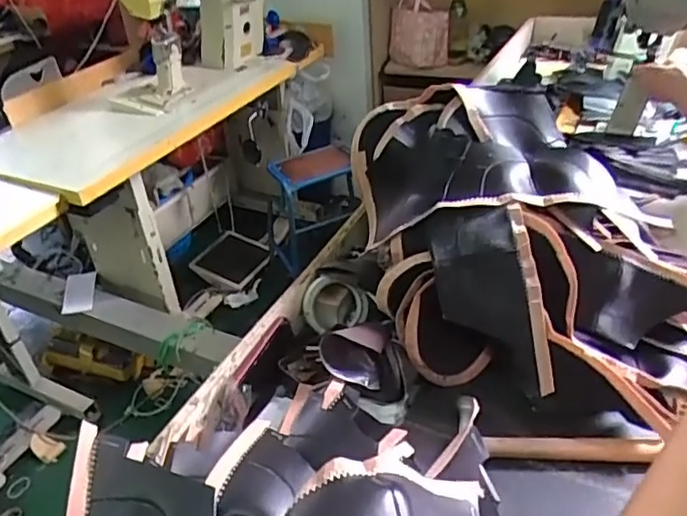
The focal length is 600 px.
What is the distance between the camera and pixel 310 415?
2.319 feet

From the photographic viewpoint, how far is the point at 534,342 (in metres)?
0.747

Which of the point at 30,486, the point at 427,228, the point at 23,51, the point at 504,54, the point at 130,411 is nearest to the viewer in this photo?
the point at 427,228

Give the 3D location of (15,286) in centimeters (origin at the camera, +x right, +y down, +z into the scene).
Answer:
(-103.8, 9.1, 186.1)

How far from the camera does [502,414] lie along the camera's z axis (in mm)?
791

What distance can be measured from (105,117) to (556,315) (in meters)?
1.415

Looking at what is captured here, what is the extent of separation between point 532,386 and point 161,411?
1.254m

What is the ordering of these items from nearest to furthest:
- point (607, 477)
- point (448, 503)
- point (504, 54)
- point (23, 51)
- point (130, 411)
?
point (448, 503), point (607, 477), point (130, 411), point (504, 54), point (23, 51)

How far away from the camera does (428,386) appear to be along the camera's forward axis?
2.767ft

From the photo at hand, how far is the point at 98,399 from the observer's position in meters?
1.774

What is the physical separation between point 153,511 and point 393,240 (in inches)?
18.01

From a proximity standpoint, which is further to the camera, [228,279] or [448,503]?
[228,279]

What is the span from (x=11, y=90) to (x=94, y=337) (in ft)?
3.118

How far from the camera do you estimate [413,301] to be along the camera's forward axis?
79.0 cm

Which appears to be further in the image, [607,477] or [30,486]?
[30,486]

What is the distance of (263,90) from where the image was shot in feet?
6.148

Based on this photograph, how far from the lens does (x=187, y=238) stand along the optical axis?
7.141ft

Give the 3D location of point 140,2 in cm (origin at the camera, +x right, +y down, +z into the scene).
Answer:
(-50.2, -63.0, 146.7)

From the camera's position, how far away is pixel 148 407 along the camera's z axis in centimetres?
175.6

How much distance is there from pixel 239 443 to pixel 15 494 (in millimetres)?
1264

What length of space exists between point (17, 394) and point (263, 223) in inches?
42.11

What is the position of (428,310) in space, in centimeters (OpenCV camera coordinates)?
(11.2, 6.9, 79.8)

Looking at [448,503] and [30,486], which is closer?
[448,503]
